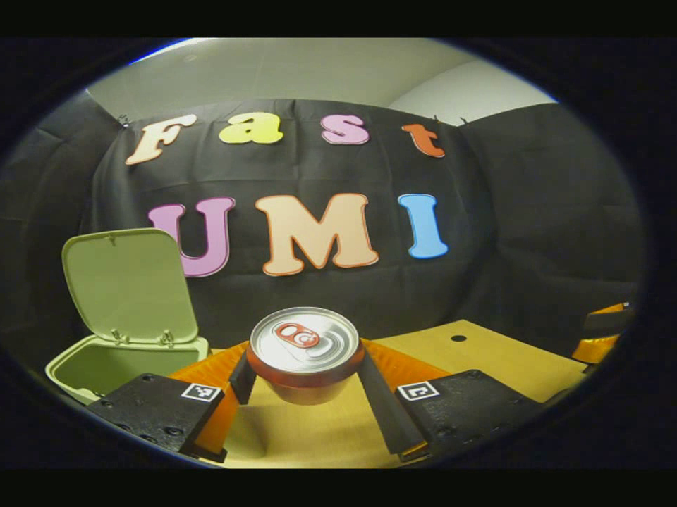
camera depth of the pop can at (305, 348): 113 mm
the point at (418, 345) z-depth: 699 mm
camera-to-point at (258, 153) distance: 654 mm
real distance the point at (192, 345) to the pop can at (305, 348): 203 mm
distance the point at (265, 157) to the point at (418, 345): 913 mm
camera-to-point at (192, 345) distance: 212 mm
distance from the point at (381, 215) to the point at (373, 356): 633 mm
